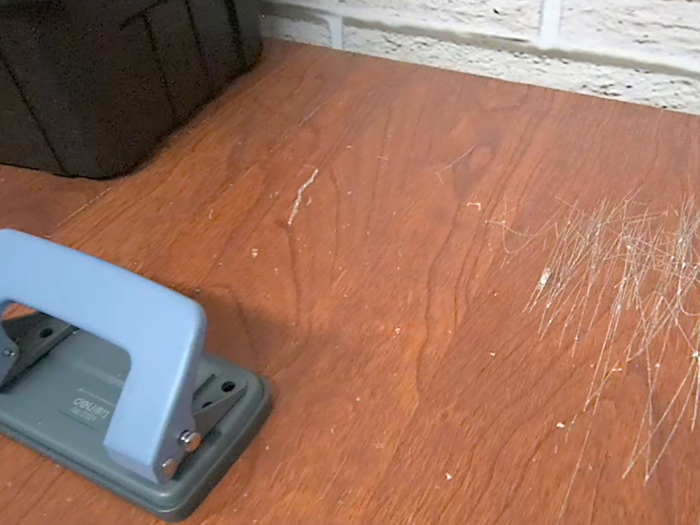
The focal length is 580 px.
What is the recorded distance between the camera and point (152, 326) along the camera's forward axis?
0.650 ft

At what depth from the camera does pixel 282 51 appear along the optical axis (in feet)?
1.65

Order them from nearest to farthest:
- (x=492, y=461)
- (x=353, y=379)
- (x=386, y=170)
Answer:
1. (x=492, y=461)
2. (x=353, y=379)
3. (x=386, y=170)

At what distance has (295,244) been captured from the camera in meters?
0.32

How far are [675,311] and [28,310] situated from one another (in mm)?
262

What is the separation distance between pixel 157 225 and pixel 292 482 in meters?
0.18

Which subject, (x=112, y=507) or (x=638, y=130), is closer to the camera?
(x=112, y=507)

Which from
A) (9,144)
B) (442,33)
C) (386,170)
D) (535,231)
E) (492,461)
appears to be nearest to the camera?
(492,461)

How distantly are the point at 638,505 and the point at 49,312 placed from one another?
205mm

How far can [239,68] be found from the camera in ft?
1.51

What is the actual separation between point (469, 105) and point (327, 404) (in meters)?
0.26

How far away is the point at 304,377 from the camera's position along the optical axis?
0.24m

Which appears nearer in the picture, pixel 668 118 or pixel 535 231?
pixel 535 231

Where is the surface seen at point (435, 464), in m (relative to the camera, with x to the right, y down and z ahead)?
(0.031, 0.069, 0.205)

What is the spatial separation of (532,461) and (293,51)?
0.39 metres

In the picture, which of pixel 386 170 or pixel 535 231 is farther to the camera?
pixel 386 170

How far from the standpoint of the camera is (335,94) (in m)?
0.44

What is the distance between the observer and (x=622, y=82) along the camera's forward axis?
415 millimetres

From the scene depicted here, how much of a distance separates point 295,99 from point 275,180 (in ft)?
0.32

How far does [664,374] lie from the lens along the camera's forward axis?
0.22 meters

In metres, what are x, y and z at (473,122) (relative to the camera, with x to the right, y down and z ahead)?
(0.085, -0.086, 0.395)

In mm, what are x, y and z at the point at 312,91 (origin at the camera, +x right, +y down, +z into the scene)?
(-19, -109, 448)

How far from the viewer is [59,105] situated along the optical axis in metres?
0.36
